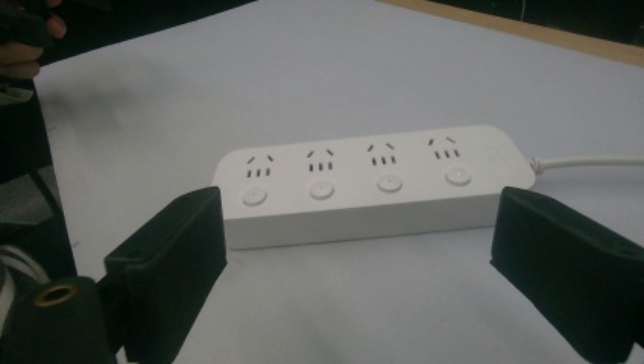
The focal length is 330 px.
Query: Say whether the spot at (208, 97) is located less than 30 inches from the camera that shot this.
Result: yep
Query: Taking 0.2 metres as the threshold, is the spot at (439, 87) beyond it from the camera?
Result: yep
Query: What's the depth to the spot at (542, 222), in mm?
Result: approx. 79 millimetres
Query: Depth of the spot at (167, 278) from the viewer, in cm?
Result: approx. 6.6 centimetres
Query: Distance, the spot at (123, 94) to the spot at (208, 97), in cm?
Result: approx. 11.4 centimetres
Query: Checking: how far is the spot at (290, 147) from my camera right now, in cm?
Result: approx. 23.4 centimetres
